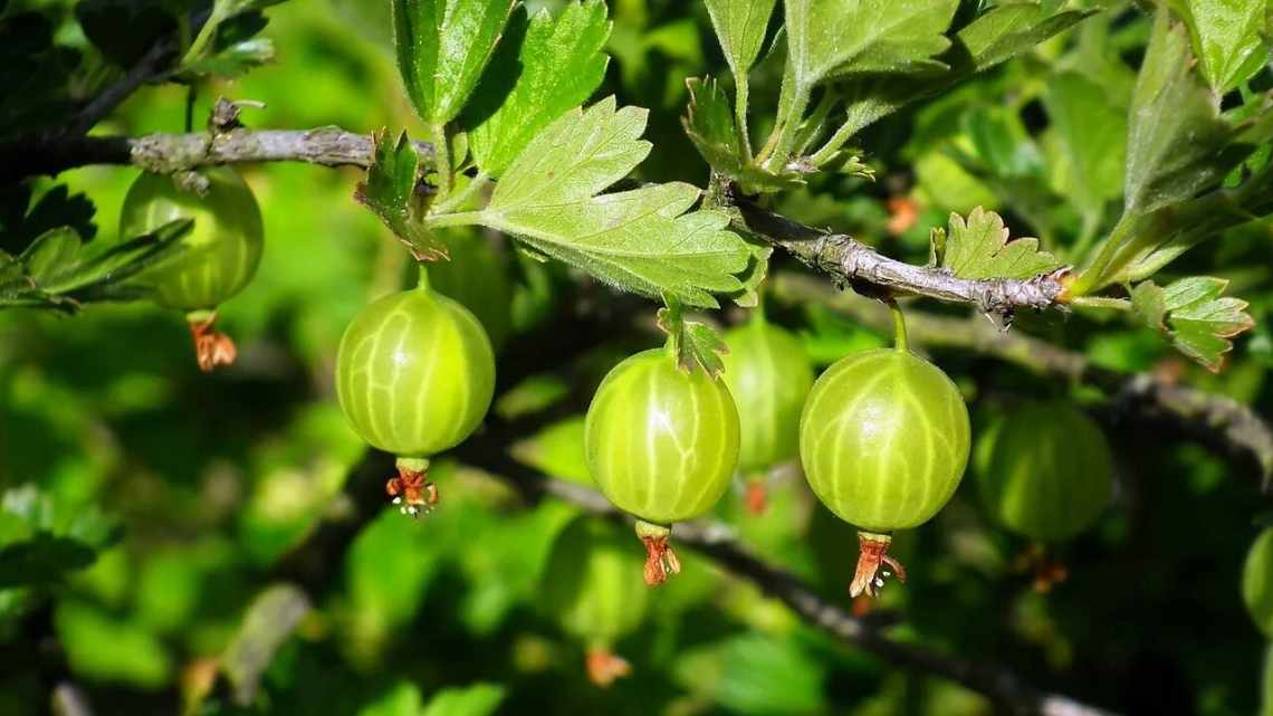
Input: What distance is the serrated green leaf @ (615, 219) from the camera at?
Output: about 19.7 cm
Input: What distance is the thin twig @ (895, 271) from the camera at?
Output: about 18.9 cm
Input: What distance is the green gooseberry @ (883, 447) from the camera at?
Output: about 19.7 cm
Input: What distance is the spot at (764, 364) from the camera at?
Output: about 25.4 cm
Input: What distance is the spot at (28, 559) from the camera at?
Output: about 25.3 cm
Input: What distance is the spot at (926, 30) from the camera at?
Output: about 18.6 cm
